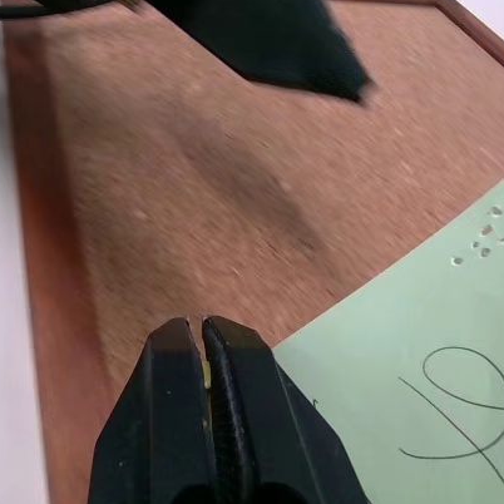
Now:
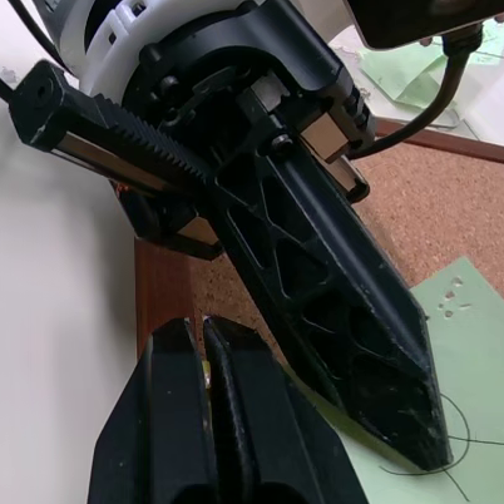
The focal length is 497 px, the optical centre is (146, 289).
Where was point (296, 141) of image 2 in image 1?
moved
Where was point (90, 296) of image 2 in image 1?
out of view
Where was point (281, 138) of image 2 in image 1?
moved
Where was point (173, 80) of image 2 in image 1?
out of view
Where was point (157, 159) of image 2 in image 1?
moved
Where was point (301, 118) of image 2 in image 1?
out of view
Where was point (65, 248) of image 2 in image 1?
out of view
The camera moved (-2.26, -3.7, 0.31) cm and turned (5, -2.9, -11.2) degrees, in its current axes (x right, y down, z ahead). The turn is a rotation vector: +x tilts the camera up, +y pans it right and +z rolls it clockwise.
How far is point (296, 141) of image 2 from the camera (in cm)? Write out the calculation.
Match in image 1: it moved, so can't triangulate
Depth ≈ 10.7 cm
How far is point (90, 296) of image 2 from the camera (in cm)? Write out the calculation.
Match in image 1: out of view, so can't triangulate
Depth ≈ 17.2 cm
